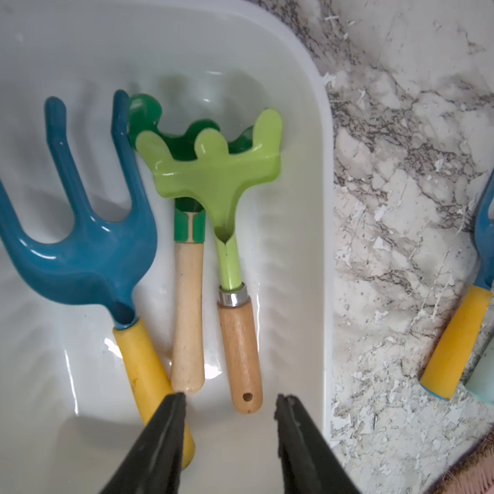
How far should the hand move laterally to line up with the yellow handle at (147, 367)?
left by 0.048 meters
Determine the axial distance between the fingertips and the brown wooden handle at (239, 342).
about 0.072 meters
How distant is the pale wooden handle at (188, 316) from the gripper fingertips?
about 0.081 meters
Depth of the yellow handle at (147, 367) from the viewer?
about 0.162 meters
Work out how far left or right the brown wooden handle at (239, 342) is from the claw.
right by 0.007 meters
